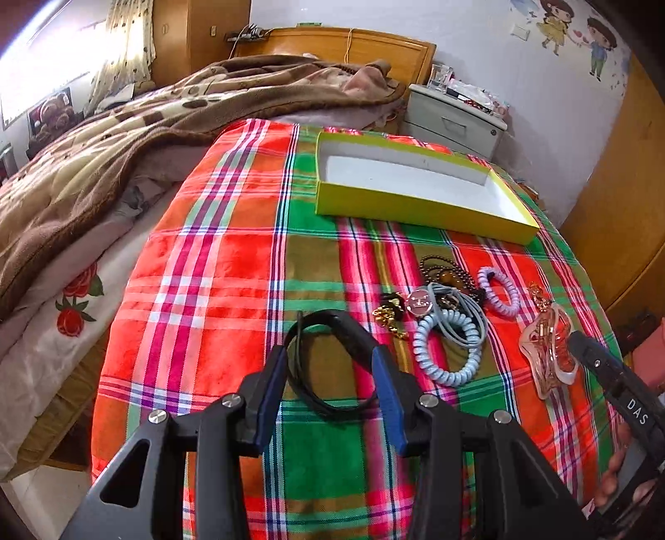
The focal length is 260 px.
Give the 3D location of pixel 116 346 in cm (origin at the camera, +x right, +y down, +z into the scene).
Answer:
(-14.2, 4.1, 12.4)

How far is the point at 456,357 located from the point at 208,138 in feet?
1.70

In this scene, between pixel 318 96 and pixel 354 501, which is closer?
pixel 354 501

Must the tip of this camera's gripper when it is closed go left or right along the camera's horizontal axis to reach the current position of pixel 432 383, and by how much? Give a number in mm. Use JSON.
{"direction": "right", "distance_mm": 66}

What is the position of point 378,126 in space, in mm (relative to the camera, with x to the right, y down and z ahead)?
(187, -595, 812)

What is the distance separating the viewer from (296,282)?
0.590 feet

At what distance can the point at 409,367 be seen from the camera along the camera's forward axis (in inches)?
5.99

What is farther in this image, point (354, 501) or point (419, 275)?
point (419, 275)

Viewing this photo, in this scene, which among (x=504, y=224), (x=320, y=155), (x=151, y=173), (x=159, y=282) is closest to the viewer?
(x=159, y=282)

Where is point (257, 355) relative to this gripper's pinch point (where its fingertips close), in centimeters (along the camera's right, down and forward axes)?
(-4.2, 0.6, 1.3)

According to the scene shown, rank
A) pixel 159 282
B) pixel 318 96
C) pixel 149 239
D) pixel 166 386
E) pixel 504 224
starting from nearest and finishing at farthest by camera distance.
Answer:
pixel 166 386 → pixel 159 282 → pixel 149 239 → pixel 504 224 → pixel 318 96

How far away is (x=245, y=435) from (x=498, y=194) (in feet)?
1.38

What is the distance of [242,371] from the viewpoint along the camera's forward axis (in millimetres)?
135

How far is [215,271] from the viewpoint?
0.17 metres

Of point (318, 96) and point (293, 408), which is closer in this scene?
point (293, 408)

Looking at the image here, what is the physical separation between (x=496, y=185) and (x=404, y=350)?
0.33 metres

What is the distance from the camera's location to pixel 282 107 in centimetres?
48.7

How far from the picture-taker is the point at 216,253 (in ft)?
0.60

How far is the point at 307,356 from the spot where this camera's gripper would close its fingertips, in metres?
0.02

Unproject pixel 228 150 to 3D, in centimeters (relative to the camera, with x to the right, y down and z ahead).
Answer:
(-14.0, -18.8, 30.0)

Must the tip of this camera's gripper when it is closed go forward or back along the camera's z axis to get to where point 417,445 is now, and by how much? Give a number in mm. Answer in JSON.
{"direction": "back", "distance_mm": 68}

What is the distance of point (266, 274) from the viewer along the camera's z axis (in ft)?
0.59

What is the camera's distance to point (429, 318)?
0.16m

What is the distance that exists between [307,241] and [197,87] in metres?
1.06

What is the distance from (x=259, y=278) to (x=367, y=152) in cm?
24.9

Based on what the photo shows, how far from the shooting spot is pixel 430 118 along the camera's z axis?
775 mm

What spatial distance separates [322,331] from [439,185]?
0.27 metres
